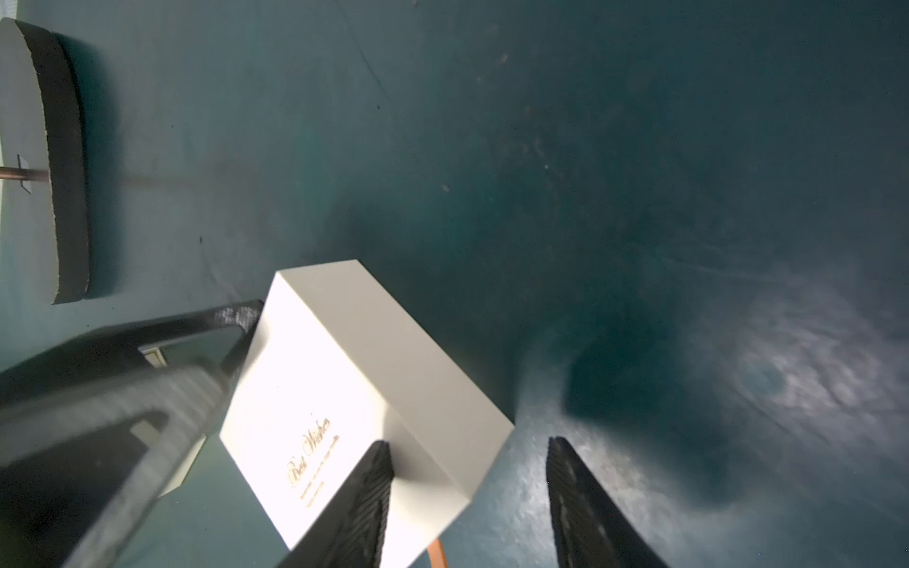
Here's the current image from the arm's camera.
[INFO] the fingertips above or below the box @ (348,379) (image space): below
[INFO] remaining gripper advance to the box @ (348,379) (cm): 1.5
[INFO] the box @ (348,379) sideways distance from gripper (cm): 3.6 left
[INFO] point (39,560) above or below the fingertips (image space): below
